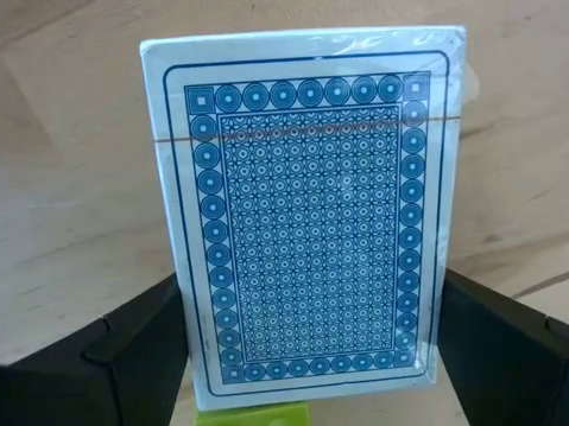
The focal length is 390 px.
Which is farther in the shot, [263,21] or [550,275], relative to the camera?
[550,275]

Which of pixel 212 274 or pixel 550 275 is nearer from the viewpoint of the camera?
pixel 212 274

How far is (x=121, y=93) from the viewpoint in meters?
0.088

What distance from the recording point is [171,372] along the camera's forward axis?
8.5 cm

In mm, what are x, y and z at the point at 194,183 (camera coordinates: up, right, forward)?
(6, -18, 77)

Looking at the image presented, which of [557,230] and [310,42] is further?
[557,230]

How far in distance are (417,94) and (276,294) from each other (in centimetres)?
5.1

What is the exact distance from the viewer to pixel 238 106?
0.240 ft

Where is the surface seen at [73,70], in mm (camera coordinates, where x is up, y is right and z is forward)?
(32, -48, 86)

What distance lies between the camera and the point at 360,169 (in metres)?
0.079

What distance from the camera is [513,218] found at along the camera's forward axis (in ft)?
0.335

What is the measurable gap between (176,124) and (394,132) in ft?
0.140

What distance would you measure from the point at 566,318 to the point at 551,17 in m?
0.083

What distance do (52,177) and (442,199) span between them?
92 millimetres

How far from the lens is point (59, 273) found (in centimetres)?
10.2

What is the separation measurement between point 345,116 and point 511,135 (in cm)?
4.8

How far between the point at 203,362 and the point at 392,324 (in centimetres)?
4.6

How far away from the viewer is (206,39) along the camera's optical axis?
0.227ft

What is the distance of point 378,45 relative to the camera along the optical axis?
71mm

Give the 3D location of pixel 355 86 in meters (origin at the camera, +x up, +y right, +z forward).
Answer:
(0.024, 0.013, 0.073)

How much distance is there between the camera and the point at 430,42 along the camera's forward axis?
72 mm
